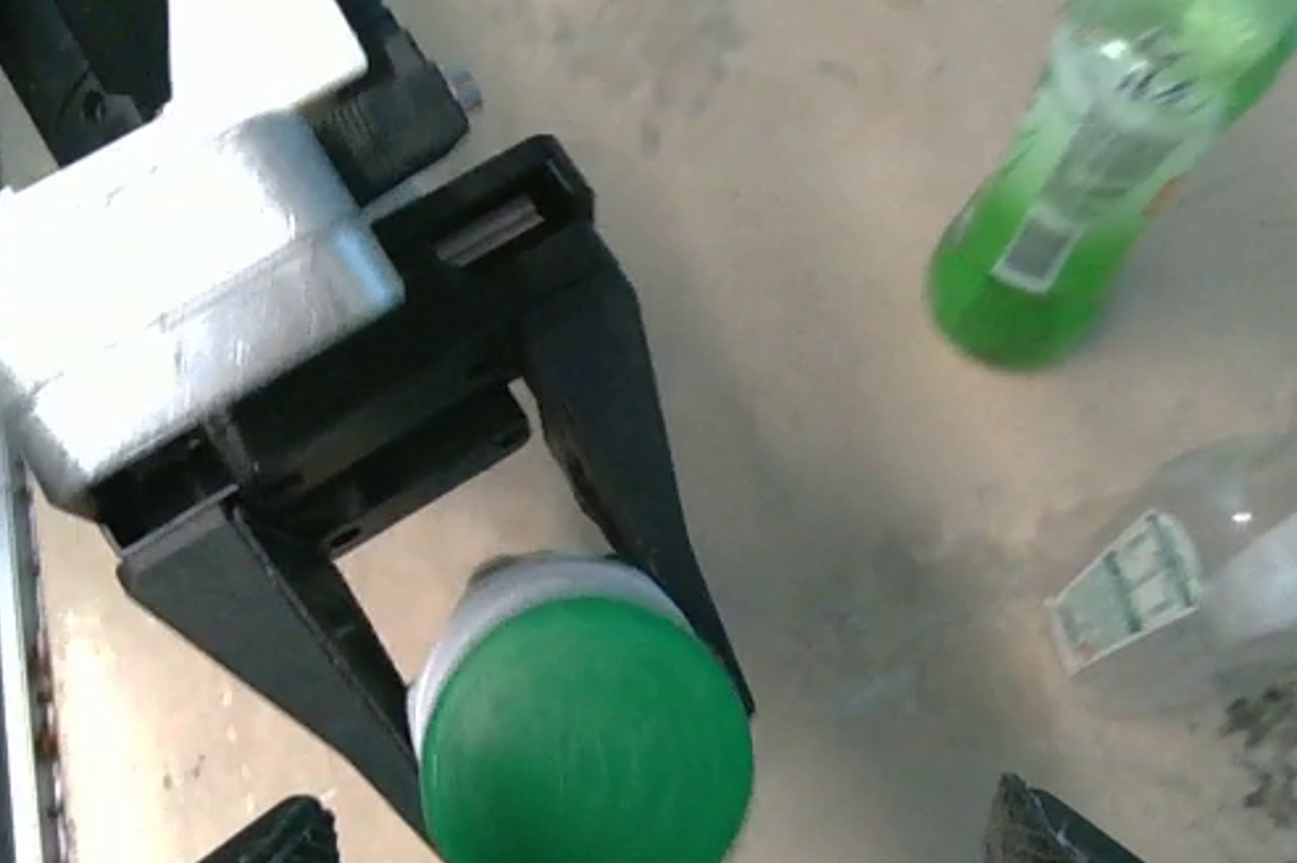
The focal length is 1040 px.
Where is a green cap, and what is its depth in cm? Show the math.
Position in the image: (585, 759)
Endpoints: (422, 761), (751, 761)
Span in pixels = 751 - 422 = 329 px
Actual span ≈ 3.8 cm
Depth = focal length × actual span / span in pixels = 1040 × 3.8 / 329 = 12.0 cm
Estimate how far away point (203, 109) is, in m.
0.103
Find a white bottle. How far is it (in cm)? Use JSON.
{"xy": [1264, 548], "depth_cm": 26.8}
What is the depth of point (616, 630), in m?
0.122
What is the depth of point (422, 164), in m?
0.116
